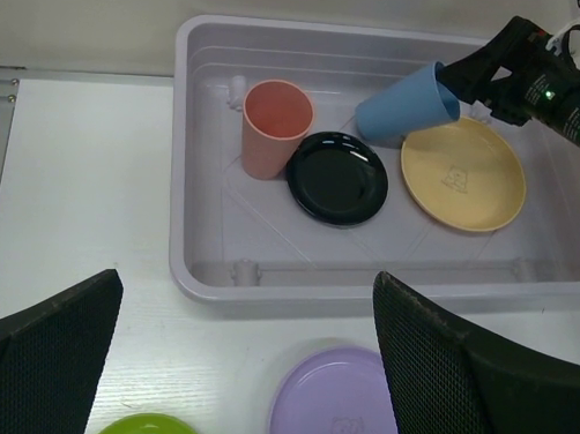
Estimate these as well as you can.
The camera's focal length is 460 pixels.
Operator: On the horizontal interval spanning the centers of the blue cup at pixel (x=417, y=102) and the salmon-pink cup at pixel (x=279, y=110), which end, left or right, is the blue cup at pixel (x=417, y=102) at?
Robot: right
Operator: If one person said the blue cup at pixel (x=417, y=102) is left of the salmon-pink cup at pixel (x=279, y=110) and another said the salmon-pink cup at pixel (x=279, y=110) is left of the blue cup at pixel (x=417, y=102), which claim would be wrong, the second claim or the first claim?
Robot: the first claim
